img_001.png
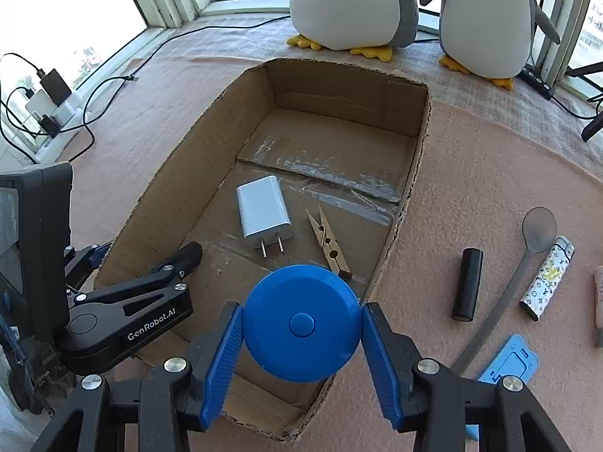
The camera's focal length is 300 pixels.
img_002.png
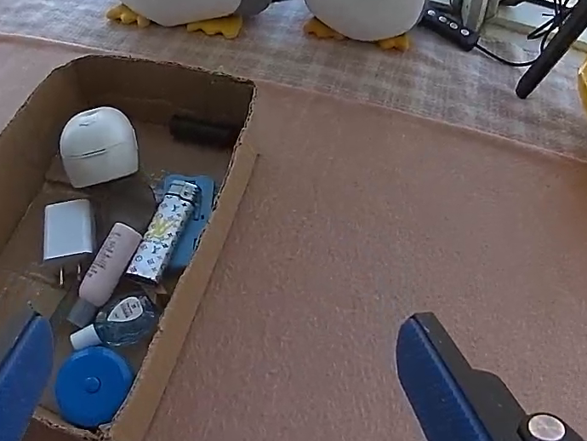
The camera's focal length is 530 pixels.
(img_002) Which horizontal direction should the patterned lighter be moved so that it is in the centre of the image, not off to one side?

Right

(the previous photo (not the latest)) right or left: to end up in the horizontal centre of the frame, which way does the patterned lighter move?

Left

